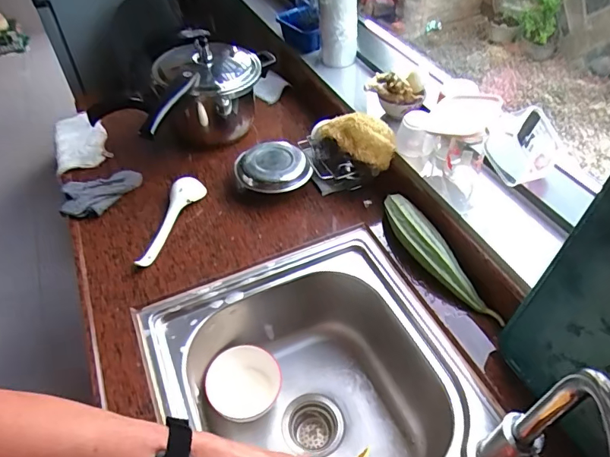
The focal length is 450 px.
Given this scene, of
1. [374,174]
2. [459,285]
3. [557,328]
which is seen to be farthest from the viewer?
[374,174]

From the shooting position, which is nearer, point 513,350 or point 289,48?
point 513,350

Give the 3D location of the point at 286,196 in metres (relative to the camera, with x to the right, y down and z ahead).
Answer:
(-0.036, -0.063, 0.890)

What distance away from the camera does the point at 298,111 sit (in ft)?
3.796

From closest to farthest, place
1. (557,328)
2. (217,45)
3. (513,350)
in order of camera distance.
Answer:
(557,328) → (513,350) → (217,45)

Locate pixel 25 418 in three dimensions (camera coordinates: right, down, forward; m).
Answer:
(-0.229, 0.156, 0.370)

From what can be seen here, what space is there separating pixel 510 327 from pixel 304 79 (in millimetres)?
792

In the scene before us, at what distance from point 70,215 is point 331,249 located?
1.641 feet

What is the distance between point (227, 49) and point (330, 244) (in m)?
0.489

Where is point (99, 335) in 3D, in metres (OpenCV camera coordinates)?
(-0.318, 0.165, 0.696)

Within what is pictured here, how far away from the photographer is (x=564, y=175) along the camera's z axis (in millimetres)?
721

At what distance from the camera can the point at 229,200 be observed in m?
0.897

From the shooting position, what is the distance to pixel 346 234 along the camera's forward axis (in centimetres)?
82.6

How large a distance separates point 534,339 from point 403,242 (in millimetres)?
283

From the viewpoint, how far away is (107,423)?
39.8 centimetres

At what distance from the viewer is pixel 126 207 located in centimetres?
87.0

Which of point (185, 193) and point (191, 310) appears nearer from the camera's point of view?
point (191, 310)

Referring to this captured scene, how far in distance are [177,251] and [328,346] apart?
1.146 feet

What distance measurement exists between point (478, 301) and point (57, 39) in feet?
5.920

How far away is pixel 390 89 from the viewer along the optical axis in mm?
879

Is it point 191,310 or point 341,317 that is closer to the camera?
point 191,310

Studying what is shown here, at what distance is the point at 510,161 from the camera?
28.65 inches

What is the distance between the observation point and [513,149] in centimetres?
71.3
